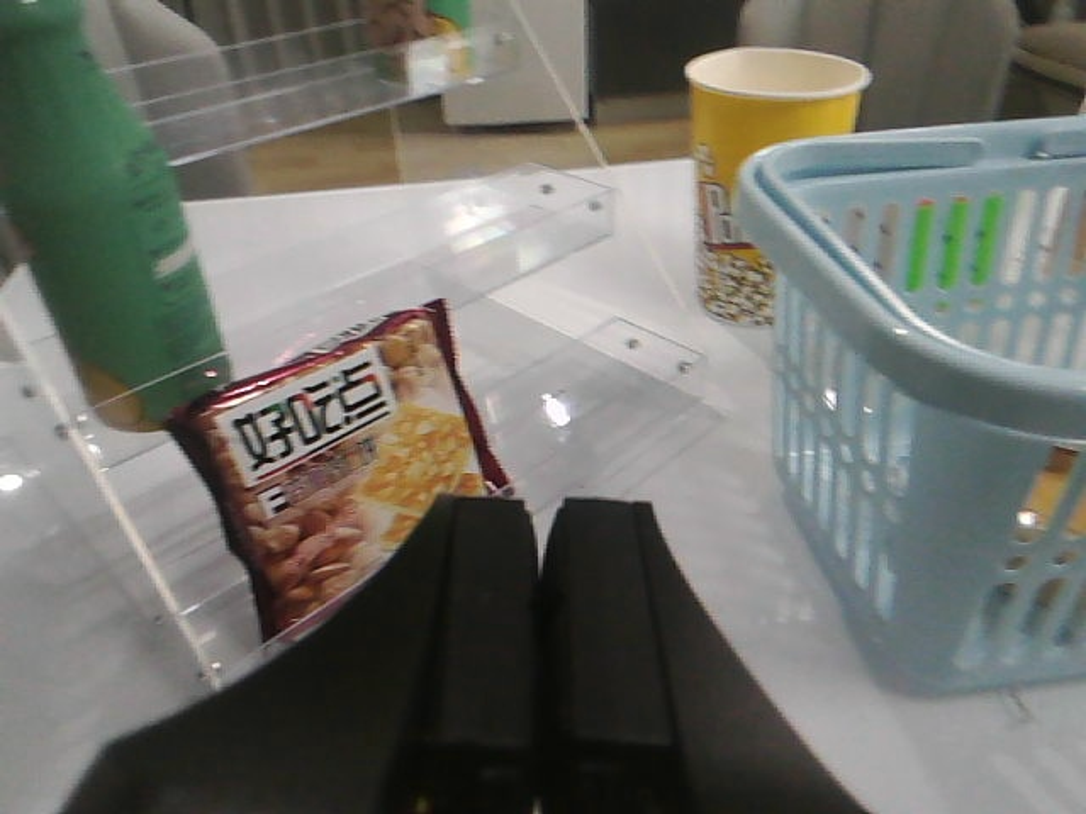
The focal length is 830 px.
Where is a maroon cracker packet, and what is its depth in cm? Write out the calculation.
Pixel: (326, 453)
Endpoints: (223, 523), (476, 409)
Size in pixels = √((476 - 223)² + (523 - 409)²) = 277 px
Real size ≈ 13.8 cm
Depth = focal length × real size / size in pixels = 830 × 13.8 / 277 = 41.4 cm
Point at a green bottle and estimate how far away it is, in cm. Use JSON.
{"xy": [89, 185], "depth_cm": 32.1}
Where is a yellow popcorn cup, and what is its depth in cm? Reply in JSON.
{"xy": [755, 97], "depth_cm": 53.2}
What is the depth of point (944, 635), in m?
0.339
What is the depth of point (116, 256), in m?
0.337
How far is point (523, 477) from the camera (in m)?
0.500
